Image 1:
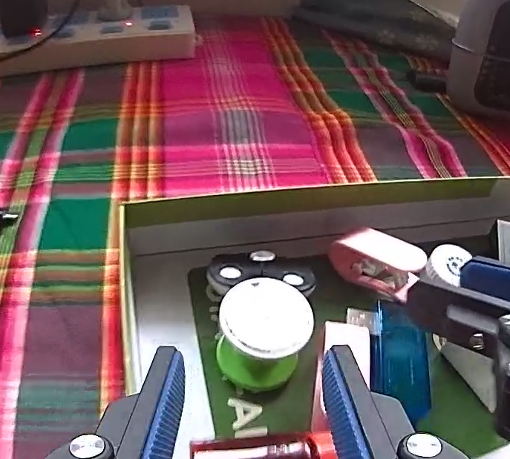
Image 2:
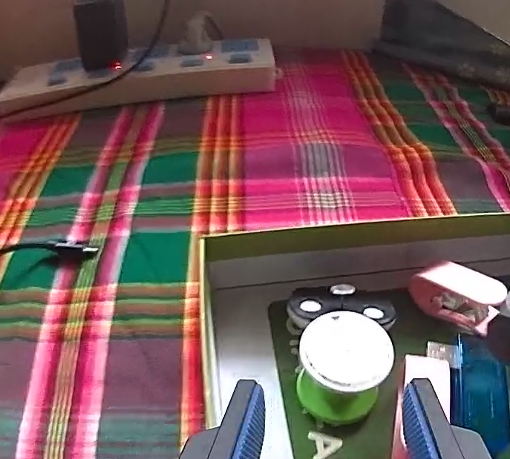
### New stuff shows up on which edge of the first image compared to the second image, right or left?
Right.

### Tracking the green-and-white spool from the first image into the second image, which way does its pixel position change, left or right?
Right.

